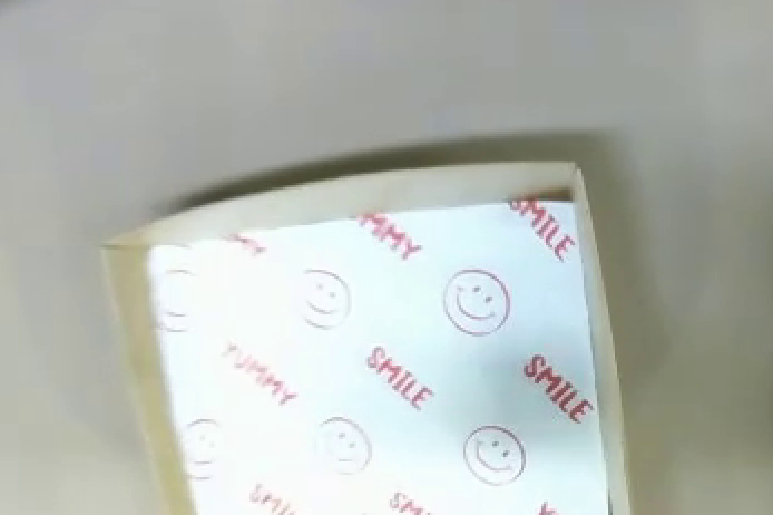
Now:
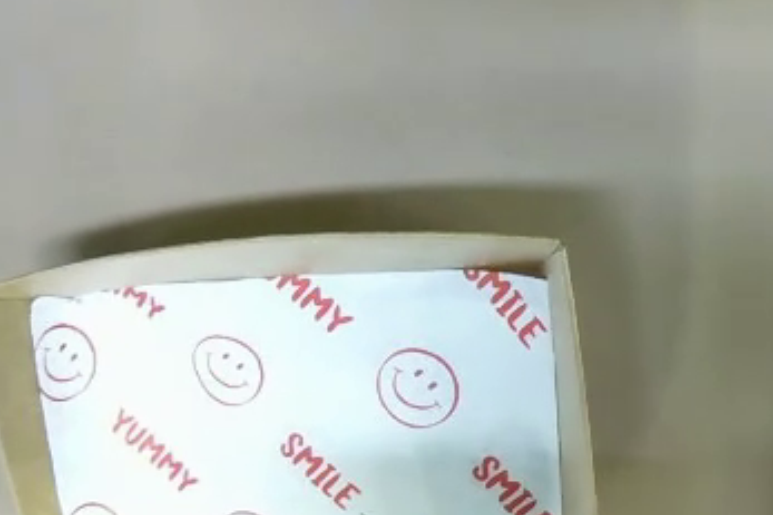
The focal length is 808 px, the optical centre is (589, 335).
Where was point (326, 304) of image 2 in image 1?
[400, 237]
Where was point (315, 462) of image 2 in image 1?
[395, 370]
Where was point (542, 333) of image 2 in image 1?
[572, 247]
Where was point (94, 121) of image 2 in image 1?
[200, 103]
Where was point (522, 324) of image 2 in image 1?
[556, 242]
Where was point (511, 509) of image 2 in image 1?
[556, 399]
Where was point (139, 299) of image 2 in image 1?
[244, 243]
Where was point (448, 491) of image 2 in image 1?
[504, 388]
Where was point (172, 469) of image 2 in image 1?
[274, 387]
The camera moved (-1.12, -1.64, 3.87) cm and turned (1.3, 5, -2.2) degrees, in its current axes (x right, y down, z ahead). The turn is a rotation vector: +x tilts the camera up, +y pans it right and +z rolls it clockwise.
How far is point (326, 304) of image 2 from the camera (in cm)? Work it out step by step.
Same point in image 1: (400, 237)
Lens distortion: too large to triangulate
Depth by eye ≈ 16.1 cm
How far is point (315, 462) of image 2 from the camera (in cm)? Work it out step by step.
Same point in image 1: (395, 370)
Lens distortion: too large to triangulate
Depth by eye ≈ 17.2 cm
